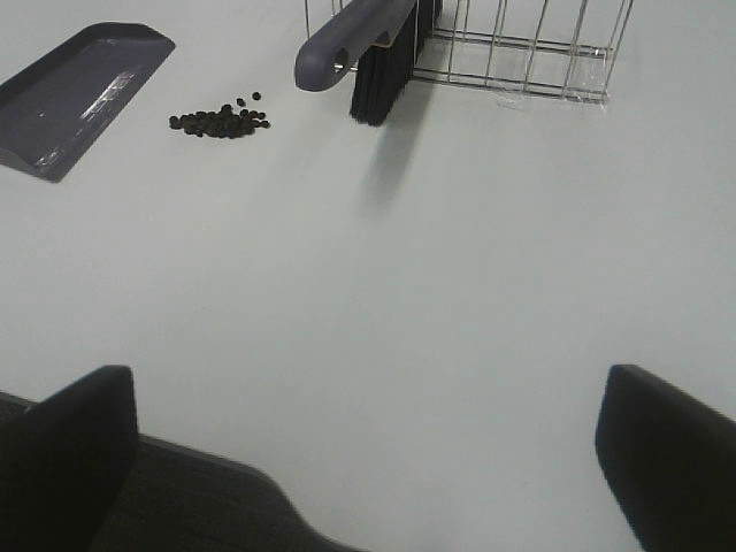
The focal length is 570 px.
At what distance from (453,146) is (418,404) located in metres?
0.249

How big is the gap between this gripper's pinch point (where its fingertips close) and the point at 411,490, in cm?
23.7

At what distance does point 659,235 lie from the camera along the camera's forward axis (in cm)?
44.7

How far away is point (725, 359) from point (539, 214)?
0.162 meters

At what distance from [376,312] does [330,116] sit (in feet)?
0.743

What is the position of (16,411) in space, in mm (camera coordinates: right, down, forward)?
(-222, 98, 367)

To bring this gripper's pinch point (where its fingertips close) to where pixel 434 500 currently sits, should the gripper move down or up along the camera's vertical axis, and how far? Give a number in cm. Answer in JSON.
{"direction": "down", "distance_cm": 10.8}

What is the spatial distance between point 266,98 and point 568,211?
30.5cm

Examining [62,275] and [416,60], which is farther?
[416,60]

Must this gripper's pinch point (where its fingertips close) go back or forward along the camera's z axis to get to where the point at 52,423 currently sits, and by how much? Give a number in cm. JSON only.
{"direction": "back", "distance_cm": 3.0}

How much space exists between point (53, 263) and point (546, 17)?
553 mm

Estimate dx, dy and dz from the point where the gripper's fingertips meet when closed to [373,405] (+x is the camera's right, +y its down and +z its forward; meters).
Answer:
(0.003, 0.063, 0.244)

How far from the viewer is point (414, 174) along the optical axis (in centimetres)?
49.5

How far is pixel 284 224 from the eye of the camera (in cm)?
46.1

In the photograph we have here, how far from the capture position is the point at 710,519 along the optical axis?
87 millimetres

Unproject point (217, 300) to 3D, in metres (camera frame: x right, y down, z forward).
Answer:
(-0.109, 0.032, 0.416)

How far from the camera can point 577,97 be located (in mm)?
556

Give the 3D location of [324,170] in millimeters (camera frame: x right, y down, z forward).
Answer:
(-38, -74, 500)

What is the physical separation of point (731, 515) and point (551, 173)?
436 mm

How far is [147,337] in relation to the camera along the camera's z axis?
398 millimetres

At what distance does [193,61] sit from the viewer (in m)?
0.605

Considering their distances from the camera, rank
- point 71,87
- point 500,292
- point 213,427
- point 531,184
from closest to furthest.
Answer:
point 213,427 < point 500,292 < point 531,184 < point 71,87

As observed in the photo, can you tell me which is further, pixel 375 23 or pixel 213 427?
pixel 375 23

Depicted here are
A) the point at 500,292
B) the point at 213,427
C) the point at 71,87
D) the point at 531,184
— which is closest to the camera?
the point at 213,427

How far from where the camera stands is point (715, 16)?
0.636m

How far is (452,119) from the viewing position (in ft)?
1.776

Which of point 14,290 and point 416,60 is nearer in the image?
point 14,290
